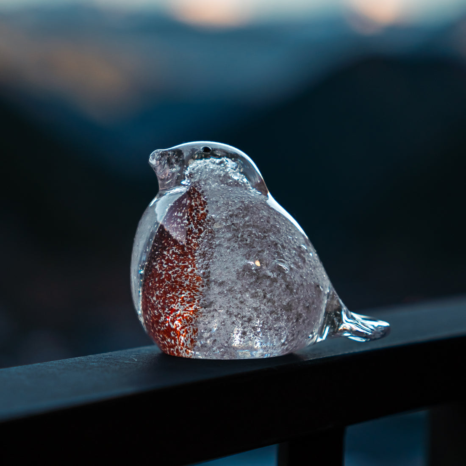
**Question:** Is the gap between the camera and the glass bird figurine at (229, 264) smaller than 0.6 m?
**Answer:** Yep.

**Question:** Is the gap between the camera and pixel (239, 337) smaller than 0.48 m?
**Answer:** Yep.

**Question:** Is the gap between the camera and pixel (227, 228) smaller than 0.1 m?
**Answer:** Nope.

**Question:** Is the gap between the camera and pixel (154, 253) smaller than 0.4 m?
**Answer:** Yep.

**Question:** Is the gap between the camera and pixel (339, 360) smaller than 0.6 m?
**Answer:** Yep.

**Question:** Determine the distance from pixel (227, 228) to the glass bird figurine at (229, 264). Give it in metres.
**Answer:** 0.012 m or so.

